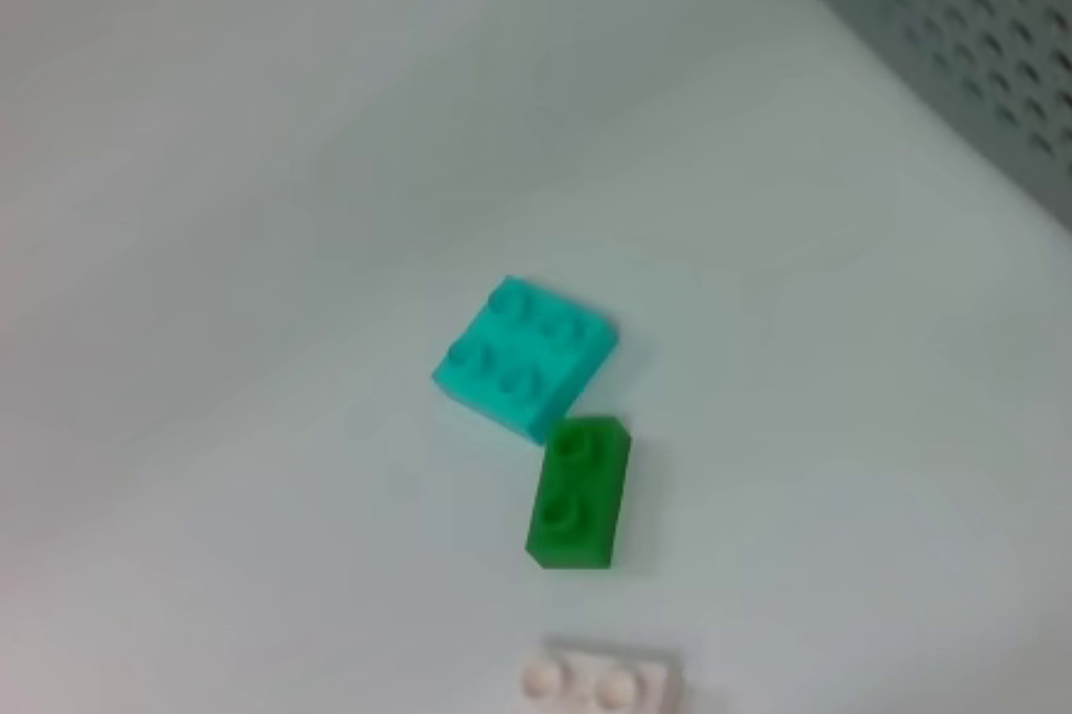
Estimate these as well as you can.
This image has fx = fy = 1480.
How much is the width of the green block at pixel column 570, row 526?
18 mm.
